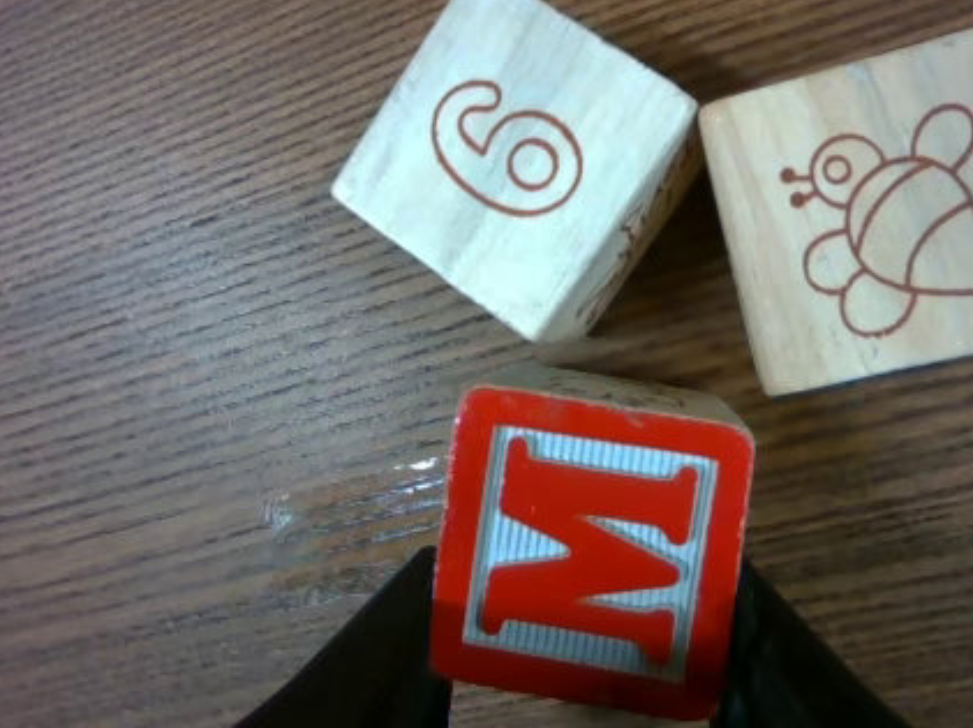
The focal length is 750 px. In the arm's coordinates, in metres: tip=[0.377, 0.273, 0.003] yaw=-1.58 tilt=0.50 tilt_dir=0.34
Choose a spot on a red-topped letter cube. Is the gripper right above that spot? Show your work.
Red-topped letter cube: at (599, 463)
Going straight down, the gripper lands at: (578, 585)
Offset right in the picture: about 0.006 m
Offset up in the picture: about 0.019 m
Picture right, in the arm's axes = (cos(yaw), sin(yaw)) = (cos(-1.58), sin(-1.58)) = (-0.009, -1.000)
Picture up, in the arm's axes = (-sin(yaw), cos(yaw)) = (1.000, -0.009)
Move = offset right * picture right + offset up * picture up = 0.006 * (-0.009, -1.000) + 0.019 * (1.000, -0.009) = (0.019, -0.006) m
Goal = tip + move = (0.377, 0.273) + (0.019, -0.006) = (0.396, 0.267) m
Length of the move = sqrt(0.019^2 + (-0.006)^2) = 0.01992 m
Lined up (within 0.02 m)? 0.01992 < 0.02, so yes
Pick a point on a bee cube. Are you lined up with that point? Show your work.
Bee cube: at (877, 169)
Going straight down, the gripper lands at: (578, 585)
Offset right in the picture: about 0.033 m
Offset up in the picture: about 0.047 m
Picture right, in the arm's axes = (cos(yaw), sin(yaw)) = (cos(-1.58), sin(-1.58)) = (-0.009, -1.000)
Picture up, in the arm's axes = (-sin(yaw), cos(yaw)) = (1.000, -0.009)
Move = offset right * picture right + offset up * picture up = 0.033 * (-0.009, -1.000) + 0.047 * (1.000, -0.009) = (0.047, -0.033) m
Goal = tip + move = (0.377, 0.273) + (0.047, -0.033) = (0.424, 0.240) m
Length of the move = sqrt(0.047^2 + (-0.033)^2) = 0.057 m
Lined up (within 0.02 m)? 0.057 >= 0.02, so no
